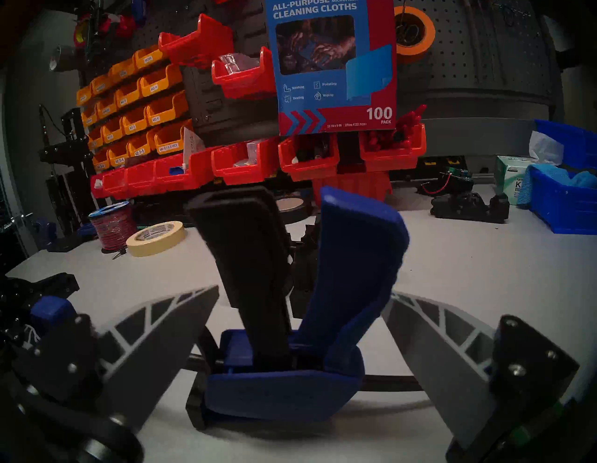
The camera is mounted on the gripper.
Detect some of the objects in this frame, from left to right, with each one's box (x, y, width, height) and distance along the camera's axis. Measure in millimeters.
- red wire spool: [89, 201, 48, 51], 433 mm
- red plastic bin: [90, 172, 20, 27], 577 mm
- red plastic bin: [103, 168, 26, 32], 529 mm
- beige tape roll: [126, 221, 60, 36], 400 mm
- red plastic bin: [127, 160, 39, 36], 509 mm
- red plastic bin: [156, 147, 64, 44], 475 mm
- red plastic bin: [158, 14, 76, 55], 396 mm
- black plastic part: [185, 187, 106, 184], 70 mm
- blue and black clamp: [186, 187, 223, 242], 102 mm
- red plastic bin: [212, 137, 67, 48], 458 mm
- red plastic bin: [212, 47, 64, 52], 385 mm
- red plastic bin: [278, 134, 62, 47], 397 mm
- red plastic bin: [312, 172, 80, 34], 425 mm
- red plastic bin: [359, 123, 67, 49], 354 mm
- orange tape roll: [394, 6, 41, 58], 377 mm
- black plastic part: [430, 193, 80, 30], 333 mm
- green and white tissue box: [494, 156, 43, 49], 347 mm

